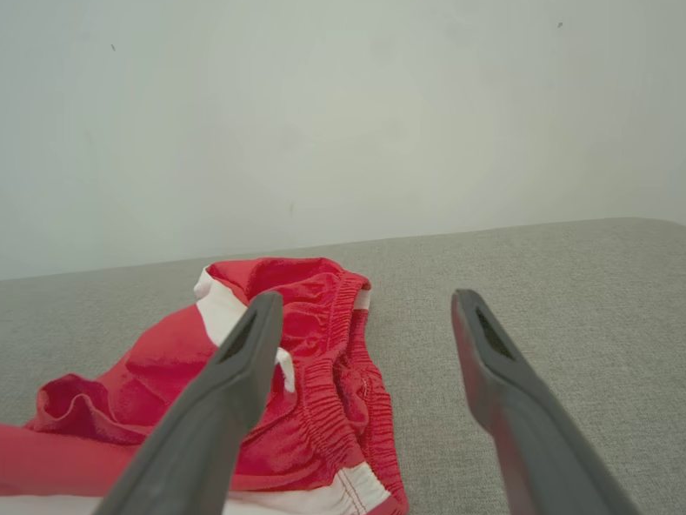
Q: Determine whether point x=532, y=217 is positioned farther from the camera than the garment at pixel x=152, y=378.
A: yes
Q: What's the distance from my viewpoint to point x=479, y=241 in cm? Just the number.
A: 45
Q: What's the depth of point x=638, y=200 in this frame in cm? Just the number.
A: 59
